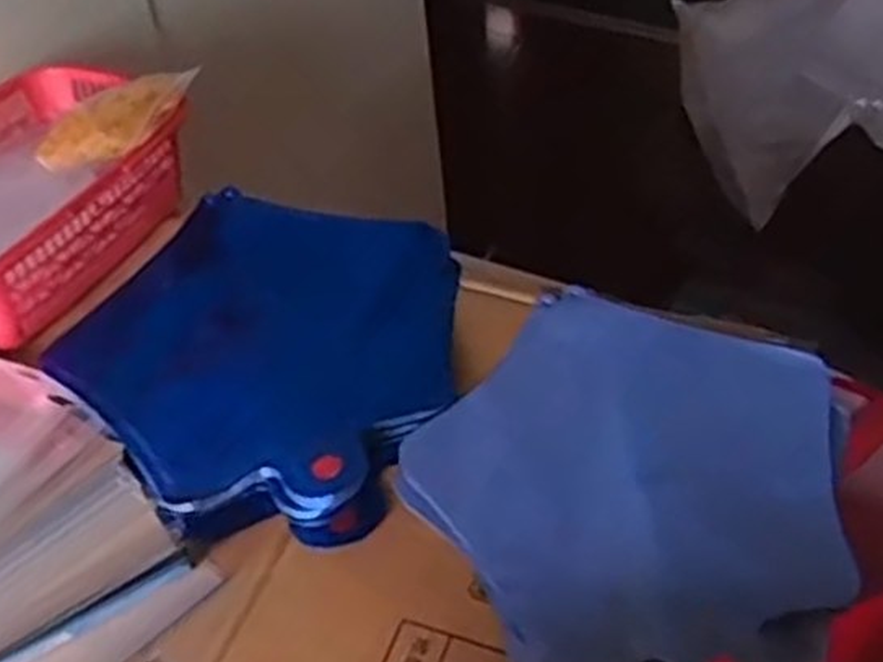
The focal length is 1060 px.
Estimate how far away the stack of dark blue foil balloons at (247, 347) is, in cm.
63.0
